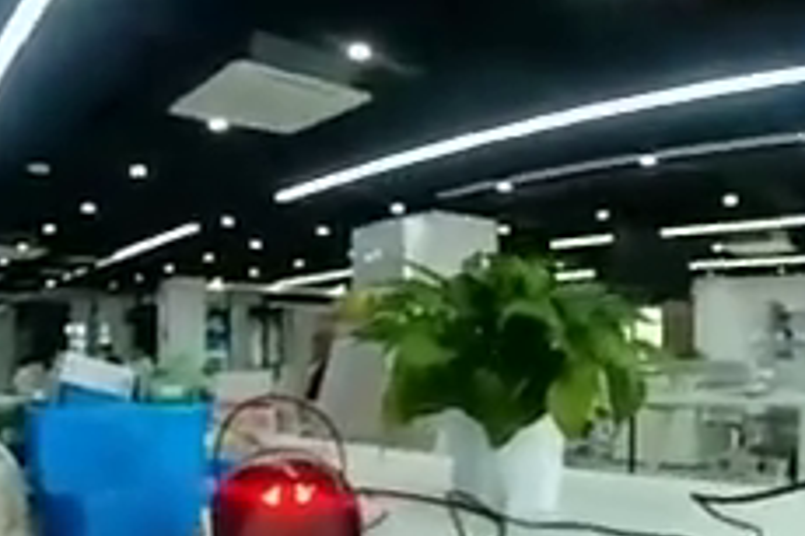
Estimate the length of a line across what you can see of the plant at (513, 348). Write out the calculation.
Real size ≈ 27.6 cm
Edges: (392, 364), (632, 333)
Size in the image = √((632 - 392)² + (364 - 333)²) = 242 px
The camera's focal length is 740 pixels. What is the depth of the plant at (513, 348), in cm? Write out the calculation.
Distance = focal length · real size / size in the image = 740 · 27.6 / 242 = 84.4 cm
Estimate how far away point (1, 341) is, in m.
5.912
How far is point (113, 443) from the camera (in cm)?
58.6
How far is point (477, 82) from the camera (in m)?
4.150
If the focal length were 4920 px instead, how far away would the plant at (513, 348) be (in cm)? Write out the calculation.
Distance = focal length · real size / size in the image = 4920 · 27.6 / 242 = 561.1 cm
